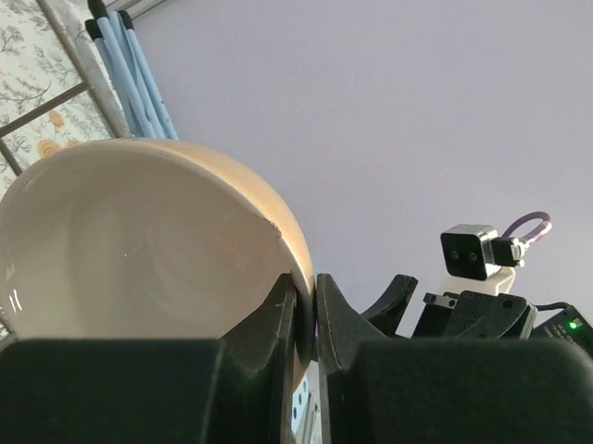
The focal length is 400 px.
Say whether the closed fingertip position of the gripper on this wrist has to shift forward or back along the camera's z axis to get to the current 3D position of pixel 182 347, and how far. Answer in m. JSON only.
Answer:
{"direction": "back", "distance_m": 0.114}

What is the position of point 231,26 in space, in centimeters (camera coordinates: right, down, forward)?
(-10.8, -32.6, 66.8)

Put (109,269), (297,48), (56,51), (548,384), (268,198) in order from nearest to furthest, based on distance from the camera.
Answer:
(548,384) < (268,198) < (109,269) < (56,51) < (297,48)

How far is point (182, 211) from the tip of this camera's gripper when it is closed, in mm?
68

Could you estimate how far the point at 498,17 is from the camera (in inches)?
24.16

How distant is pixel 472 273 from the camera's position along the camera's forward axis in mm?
322

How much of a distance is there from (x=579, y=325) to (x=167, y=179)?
0.32 metres

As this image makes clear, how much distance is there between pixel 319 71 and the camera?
66.9cm

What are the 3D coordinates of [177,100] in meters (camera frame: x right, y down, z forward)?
(-0.208, -0.214, 0.709)

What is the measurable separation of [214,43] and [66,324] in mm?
616

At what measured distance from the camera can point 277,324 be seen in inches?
3.66

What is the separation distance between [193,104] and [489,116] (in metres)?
0.51

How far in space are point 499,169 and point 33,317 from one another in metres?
0.69

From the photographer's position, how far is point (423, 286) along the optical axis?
28.81 inches

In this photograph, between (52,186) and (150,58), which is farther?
(150,58)

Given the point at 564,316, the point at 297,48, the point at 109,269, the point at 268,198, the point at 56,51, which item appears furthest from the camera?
the point at 297,48

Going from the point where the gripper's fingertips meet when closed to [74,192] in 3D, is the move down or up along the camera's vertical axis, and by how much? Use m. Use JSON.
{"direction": "up", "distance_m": 0.031}

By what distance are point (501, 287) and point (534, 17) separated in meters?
0.52

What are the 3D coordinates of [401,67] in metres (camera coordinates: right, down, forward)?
(0.174, -0.256, 0.651)

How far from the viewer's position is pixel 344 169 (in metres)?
0.70

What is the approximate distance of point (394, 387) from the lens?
0.103ft

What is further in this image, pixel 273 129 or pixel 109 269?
pixel 273 129

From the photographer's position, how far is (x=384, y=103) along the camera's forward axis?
66.8cm

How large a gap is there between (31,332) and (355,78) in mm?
614

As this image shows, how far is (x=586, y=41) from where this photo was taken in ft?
1.98

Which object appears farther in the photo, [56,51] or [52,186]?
[56,51]

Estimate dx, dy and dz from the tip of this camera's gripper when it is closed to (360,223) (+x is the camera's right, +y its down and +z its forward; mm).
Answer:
(113, -18, 571)
